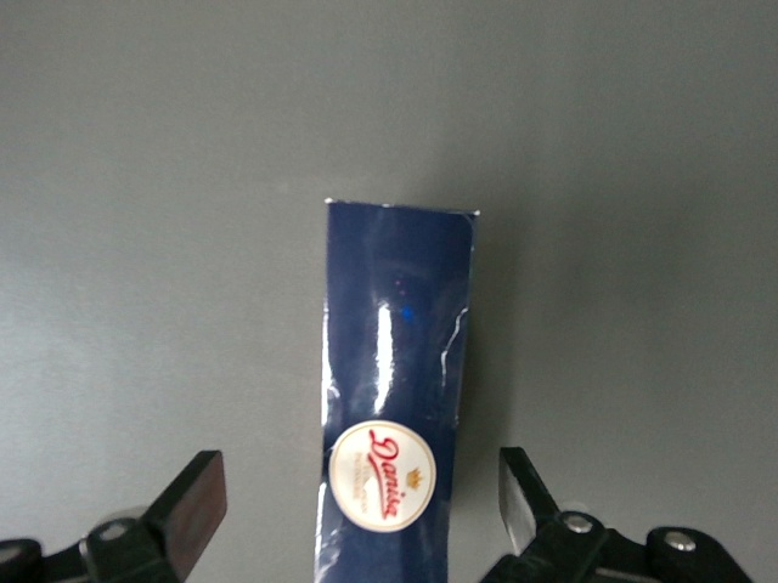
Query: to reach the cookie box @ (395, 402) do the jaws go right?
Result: yes
